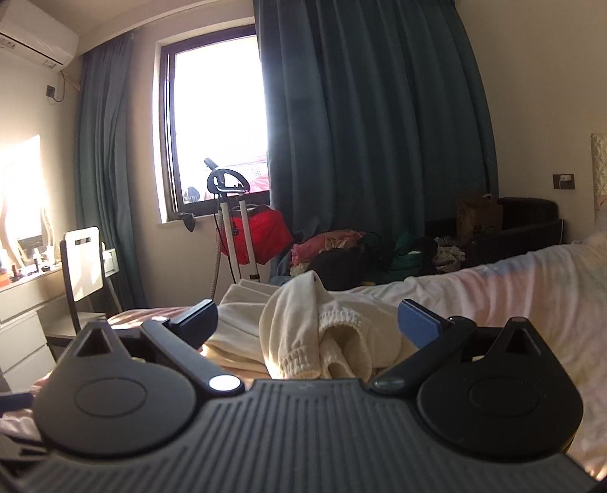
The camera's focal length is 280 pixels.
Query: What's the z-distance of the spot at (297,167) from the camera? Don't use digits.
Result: one hundred forty-nine centimetres
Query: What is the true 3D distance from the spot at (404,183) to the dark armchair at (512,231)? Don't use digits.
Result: sixty-six centimetres
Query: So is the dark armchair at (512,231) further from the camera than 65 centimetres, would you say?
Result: yes
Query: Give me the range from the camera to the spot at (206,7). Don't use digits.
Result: one hundred forty-nine centimetres
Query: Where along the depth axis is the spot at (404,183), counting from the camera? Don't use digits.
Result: one hundred fifty-one centimetres
